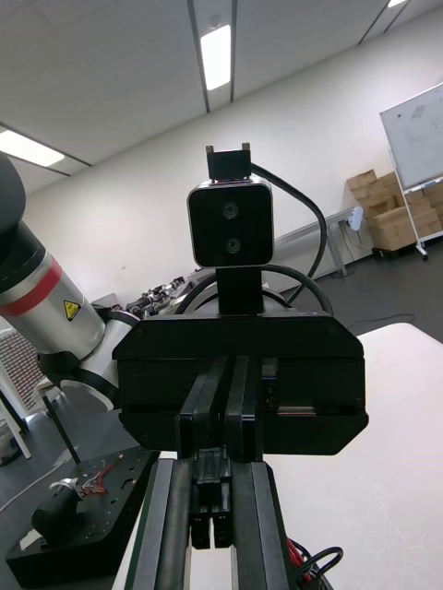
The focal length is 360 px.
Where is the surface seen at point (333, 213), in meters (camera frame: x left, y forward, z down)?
(-1.497, 4.623, -1.057)

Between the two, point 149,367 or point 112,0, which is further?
point 112,0

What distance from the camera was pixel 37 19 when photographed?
7.163 ft

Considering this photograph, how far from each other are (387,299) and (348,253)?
1.425m

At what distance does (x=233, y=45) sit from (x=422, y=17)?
8.506 feet

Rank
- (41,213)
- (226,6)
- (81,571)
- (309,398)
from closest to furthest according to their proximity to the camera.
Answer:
(309,398), (81,571), (226,6), (41,213)

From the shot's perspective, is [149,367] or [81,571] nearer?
[149,367]

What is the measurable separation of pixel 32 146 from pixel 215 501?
4322mm

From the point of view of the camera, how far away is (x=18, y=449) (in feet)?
10.360

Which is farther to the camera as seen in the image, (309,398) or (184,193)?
(184,193)

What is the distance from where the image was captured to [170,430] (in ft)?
0.555

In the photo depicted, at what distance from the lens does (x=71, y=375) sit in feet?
1.303

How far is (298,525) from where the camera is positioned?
21.04 inches

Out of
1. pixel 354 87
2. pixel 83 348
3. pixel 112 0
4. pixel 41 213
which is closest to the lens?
pixel 83 348

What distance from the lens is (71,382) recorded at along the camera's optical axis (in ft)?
1.294

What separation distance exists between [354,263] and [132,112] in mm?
3303

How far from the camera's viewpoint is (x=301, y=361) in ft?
0.526

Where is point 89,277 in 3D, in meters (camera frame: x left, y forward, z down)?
(1.764, 5.061, -0.253)

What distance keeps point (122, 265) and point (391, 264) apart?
346.9cm

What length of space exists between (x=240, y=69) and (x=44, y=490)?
424.5 centimetres

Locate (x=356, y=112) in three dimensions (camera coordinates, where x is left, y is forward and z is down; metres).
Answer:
(-1.726, 4.422, -2.257)

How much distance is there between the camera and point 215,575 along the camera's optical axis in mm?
511

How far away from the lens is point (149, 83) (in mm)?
3401
